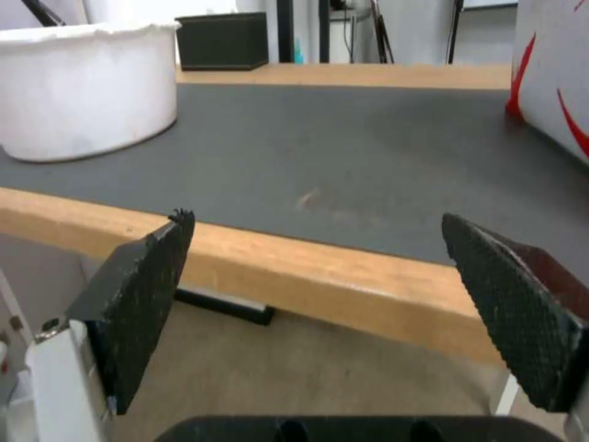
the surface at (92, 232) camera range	9.5 inches
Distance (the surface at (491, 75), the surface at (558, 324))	24.3 inches
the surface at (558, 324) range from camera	2.8 inches
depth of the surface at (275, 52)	40.3 inches
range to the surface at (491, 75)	22.0 inches
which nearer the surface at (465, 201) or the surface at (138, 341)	the surface at (138, 341)
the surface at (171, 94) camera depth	15.0 inches
